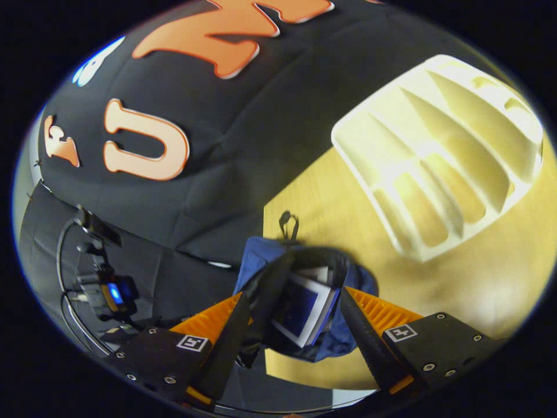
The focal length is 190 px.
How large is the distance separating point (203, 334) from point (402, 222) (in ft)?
1.18

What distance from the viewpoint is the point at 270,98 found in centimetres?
36.5

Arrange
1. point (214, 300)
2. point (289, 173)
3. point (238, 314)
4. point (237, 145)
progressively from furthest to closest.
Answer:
point (214, 300) → point (289, 173) → point (237, 145) → point (238, 314)

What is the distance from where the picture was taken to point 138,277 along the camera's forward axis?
1.916ft

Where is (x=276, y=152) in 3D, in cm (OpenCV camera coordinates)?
(-0.7, -19.2, 52.7)

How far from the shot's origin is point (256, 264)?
429mm

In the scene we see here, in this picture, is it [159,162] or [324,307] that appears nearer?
[324,307]

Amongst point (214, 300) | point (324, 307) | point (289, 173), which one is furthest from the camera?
point (214, 300)

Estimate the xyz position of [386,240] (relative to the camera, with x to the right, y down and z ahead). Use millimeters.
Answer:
(217, 70, 320)

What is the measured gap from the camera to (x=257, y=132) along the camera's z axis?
1.477 ft

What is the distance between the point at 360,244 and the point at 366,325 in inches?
12.48

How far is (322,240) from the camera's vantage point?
0.46 m

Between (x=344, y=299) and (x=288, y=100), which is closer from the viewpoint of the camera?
(x=344, y=299)

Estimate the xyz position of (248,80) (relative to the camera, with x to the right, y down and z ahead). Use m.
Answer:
(-0.071, -0.327, 0.314)

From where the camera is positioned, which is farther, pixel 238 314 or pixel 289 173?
pixel 289 173

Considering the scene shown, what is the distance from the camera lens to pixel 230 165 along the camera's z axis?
1.805 ft

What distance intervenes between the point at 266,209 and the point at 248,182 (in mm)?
180

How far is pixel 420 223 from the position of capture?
0.27 meters

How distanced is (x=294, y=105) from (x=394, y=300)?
0.54 meters

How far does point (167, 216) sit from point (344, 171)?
0.64m

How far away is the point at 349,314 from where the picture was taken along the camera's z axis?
0.339 ft

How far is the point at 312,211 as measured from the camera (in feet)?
1.77

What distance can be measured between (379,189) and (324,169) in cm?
24.0
